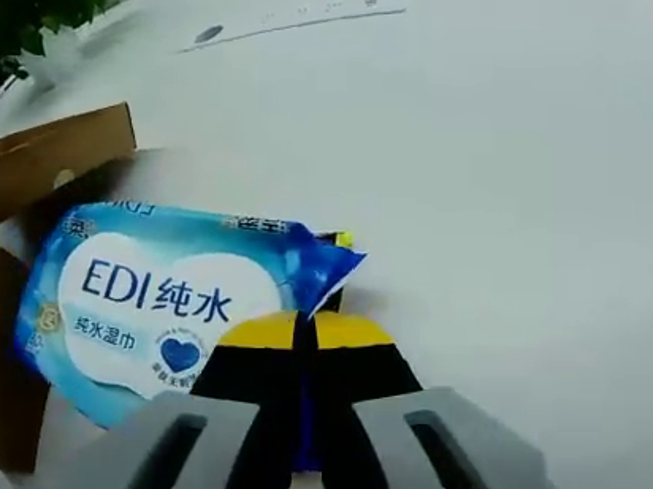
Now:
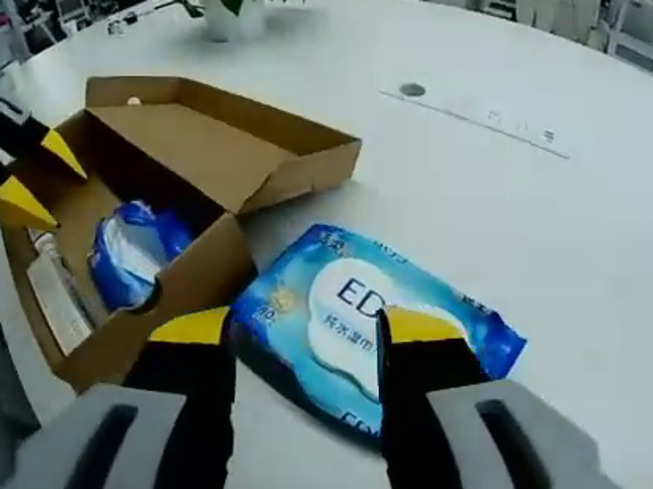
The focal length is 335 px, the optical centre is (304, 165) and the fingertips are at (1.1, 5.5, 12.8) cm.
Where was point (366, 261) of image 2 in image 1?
[108, 231]
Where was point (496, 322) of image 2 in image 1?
[306, 237]
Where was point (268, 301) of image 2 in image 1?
[36, 325]
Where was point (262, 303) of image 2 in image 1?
[32, 329]
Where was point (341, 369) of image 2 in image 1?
[110, 382]
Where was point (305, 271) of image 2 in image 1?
[55, 274]
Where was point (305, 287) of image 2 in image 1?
[55, 293]
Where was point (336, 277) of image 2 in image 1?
[79, 267]
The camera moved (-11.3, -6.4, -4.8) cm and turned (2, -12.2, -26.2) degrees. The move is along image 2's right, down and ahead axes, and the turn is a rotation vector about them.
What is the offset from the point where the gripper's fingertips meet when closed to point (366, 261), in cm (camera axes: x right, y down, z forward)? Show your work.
Same point in image 1: (108, 231)
Lens distortion: too large to triangulate
Estimated depth ≈ 21.5 cm
Right of the camera ≈ 4.2 cm
Down from the camera ≈ 6.5 cm
Offset = (right, down, depth) - fingertips = (4.2, 6.5, 21.5) - (1.1, 5.5, 12.8) = (3.1, 1.0, 8.7) cm
Between the fingers? no
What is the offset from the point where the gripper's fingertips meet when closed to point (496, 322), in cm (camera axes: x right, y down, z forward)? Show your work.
Same point in image 1: (306, 237)
Lens distortion: too large to triangulate
Estimated depth ≈ 17.6 cm
Right of the camera ≈ 12.6 cm
Down from the camera ≈ 10.4 cm
Offset = (right, down, depth) - fingertips = (12.6, 10.4, 17.6) - (1.1, 5.5, 12.8) = (11.5, 4.9, 4.8) cm
Between the fingers? no
